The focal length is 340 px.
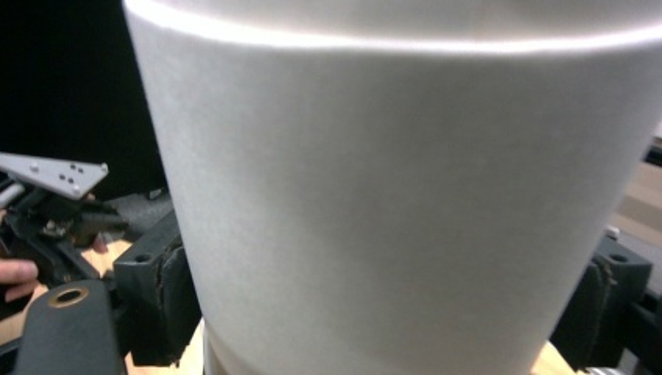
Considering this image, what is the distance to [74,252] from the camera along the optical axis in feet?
1.035

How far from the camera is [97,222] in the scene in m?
0.360

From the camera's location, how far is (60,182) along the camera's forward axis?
1.014ft

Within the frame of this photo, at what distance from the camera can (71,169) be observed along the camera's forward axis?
32.6 centimetres

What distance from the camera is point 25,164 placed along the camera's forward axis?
0.971ft

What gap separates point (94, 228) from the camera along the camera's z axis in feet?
1.175
